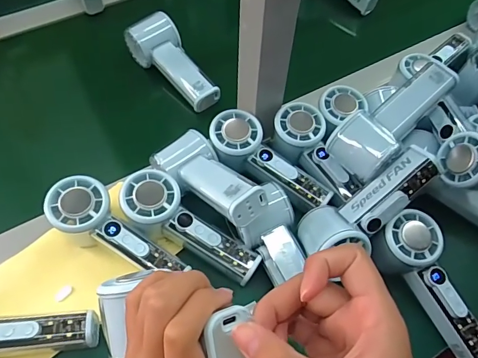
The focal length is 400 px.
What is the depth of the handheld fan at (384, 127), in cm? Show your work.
Opposite edges: (440, 62), (342, 166)
Real span ≈ 15.6 cm
Apparent span = sqrt((440 - 342)^2 + (166 - 62)^2) = 143 px
Distance = focal length * real span / apparent span = 400 * 15.6 / 143 = 43.6 cm
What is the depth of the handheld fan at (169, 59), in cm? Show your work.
Opposite edges: (139, 21), (202, 111)
Real span ≈ 14.7 cm
Apparent span = sqrt((202 - 139)^2 + (111 - 21)^2) = 110 px
Distance = focal length * real span / apparent span = 400 * 14.7 / 110 = 53.5 cm
